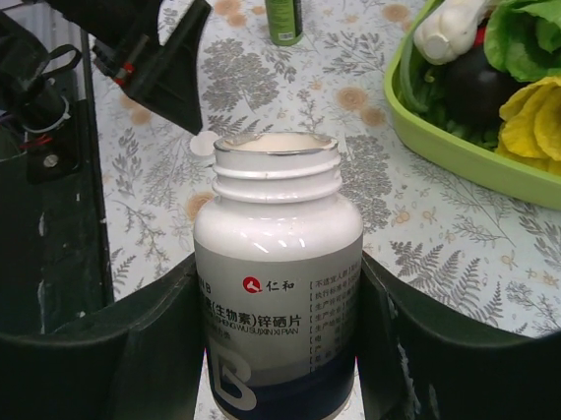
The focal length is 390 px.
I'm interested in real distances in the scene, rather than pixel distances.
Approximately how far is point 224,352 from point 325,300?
0.033 metres

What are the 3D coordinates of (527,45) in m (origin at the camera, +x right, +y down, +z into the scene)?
(0.227, -0.151, 0.348)

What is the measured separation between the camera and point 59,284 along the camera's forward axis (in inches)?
16.78

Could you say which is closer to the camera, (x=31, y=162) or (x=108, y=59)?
(x=108, y=59)

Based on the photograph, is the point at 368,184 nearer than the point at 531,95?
No

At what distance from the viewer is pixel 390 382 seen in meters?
0.091

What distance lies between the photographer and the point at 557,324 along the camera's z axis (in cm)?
35.3

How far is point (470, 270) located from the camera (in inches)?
15.14

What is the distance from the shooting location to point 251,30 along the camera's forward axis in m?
0.583

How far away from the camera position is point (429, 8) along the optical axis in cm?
44.9

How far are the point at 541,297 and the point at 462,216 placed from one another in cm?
10.6

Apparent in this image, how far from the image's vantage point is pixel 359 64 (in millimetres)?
528

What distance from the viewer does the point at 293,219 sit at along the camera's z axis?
9.7cm

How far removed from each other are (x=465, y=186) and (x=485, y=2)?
0.195 meters

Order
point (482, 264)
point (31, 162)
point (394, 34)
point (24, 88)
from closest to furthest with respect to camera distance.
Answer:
point (482, 264), point (24, 88), point (31, 162), point (394, 34)

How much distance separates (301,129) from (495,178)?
228mm

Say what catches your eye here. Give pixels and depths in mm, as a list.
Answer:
- bottle (278, 291): 97 mm

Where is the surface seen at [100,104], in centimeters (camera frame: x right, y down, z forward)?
(-25.3, -14.8, 54.4)
